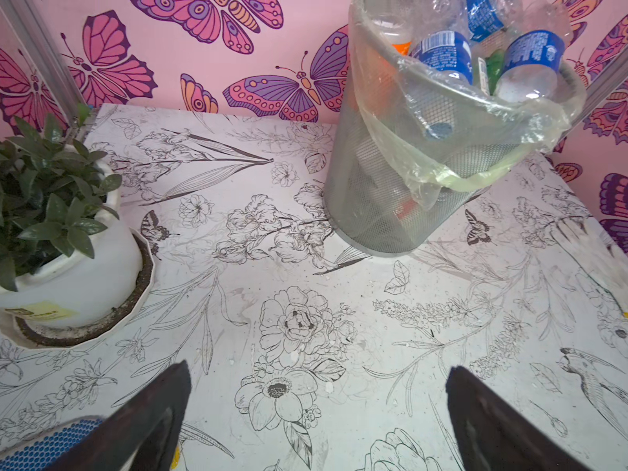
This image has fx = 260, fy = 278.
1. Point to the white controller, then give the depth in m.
The camera can't see the white controller from here.
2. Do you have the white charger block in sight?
No
